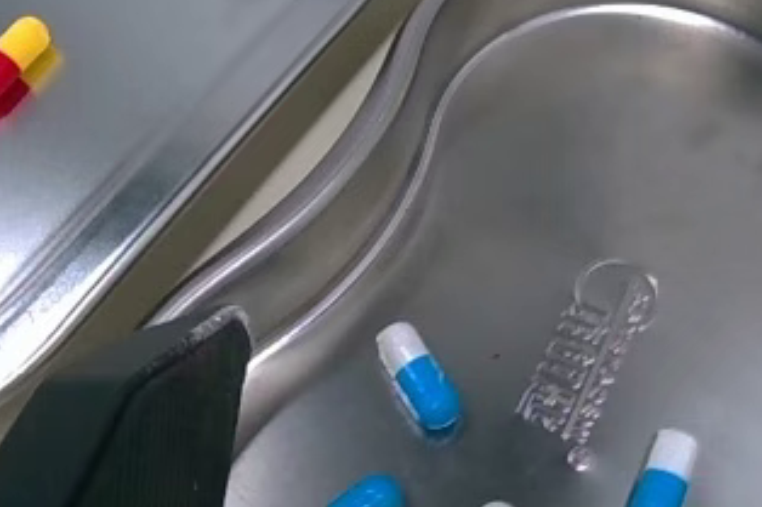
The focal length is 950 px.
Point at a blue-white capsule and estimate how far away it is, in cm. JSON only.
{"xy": [423, 386], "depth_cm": 15.8}
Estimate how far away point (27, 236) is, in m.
0.174
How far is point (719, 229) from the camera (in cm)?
18.0
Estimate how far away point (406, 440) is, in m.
0.157
